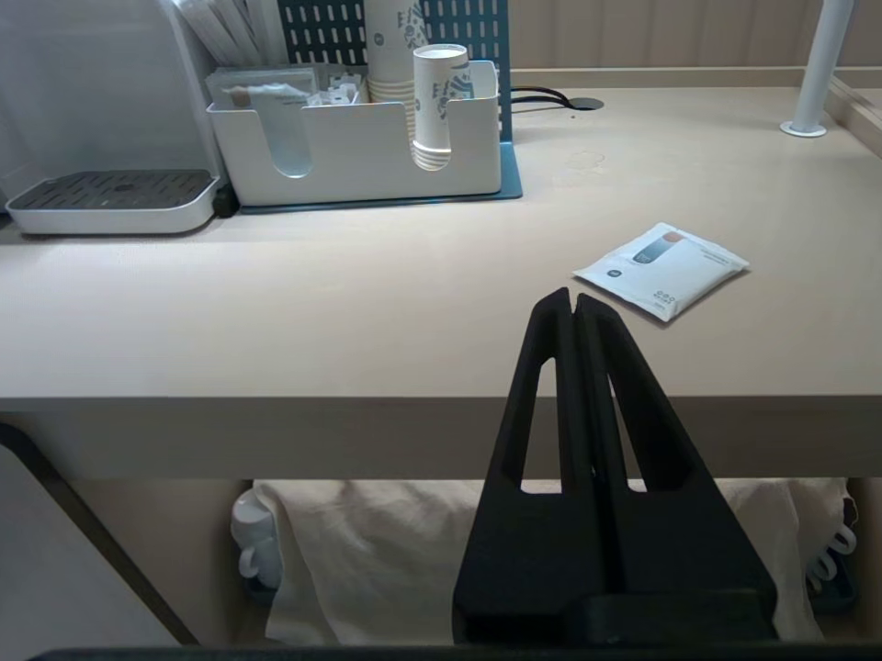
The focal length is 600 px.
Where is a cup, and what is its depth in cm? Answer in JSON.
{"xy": [441, 61], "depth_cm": 56.1}
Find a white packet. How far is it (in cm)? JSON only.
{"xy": [661, 272], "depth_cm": 50.9}
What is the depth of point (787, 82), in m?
0.915
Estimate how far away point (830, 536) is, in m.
0.721
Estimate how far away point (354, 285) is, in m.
0.512
